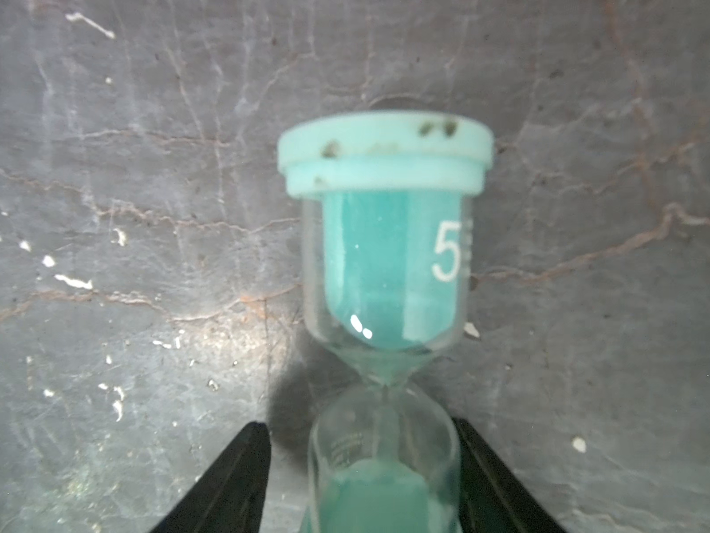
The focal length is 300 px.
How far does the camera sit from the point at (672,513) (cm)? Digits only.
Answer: 9.4
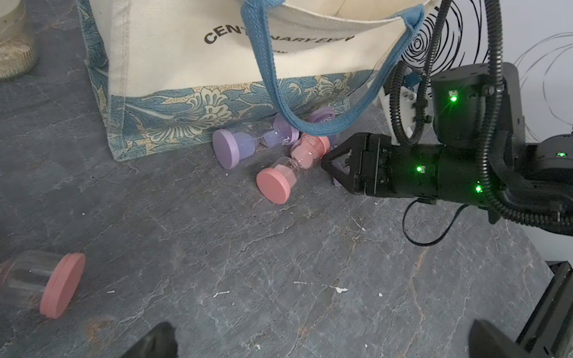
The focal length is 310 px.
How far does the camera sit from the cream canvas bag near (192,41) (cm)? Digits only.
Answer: 26.8
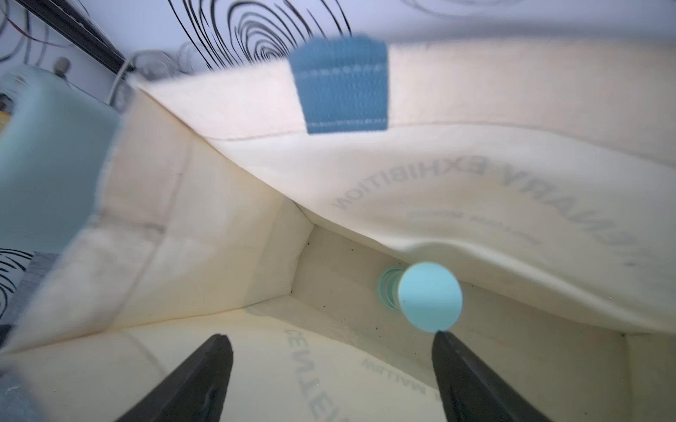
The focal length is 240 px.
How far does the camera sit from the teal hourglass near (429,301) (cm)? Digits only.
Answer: 16.4
